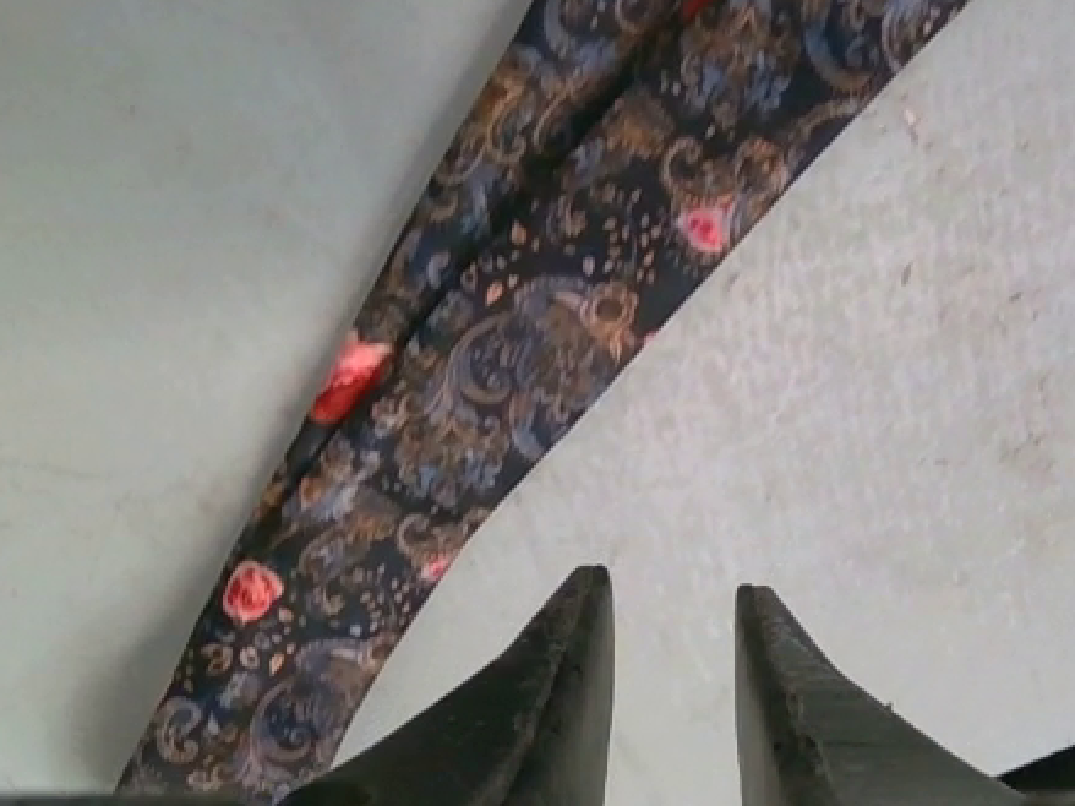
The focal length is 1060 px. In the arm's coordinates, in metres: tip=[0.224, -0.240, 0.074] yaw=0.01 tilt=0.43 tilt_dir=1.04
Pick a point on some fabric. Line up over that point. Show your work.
Fabric: pixel (735, 11)
Spot straight below the gripper: (588, 406)
Error right in the image ≈ 0.024 m
Error up in the image ≈ 0.072 m
Image right, in the arm's axes = (cos(yaw), sin(yaw)) = (cos(0.01), sin(0.01)) = (1.000, 0.010)
Image up, in the arm's axes = (-sin(yaw), cos(yaw)) = (-0.010, 1.000)
Move = error right · image right + error up · image up = 0.024 · (1.000, 0.010) + 0.072 · (-0.010, 1.000) = (0.023, 0.072) m
New position = tip + move = (0.224, -0.240) + (0.023, 0.072) = (0.247, -0.168) m
Distance to move = √(0.023² + 0.072²) = 0.076 m
Lined up to begin with (within 0.02 m)? 0.076 ≥ 0.02, so no
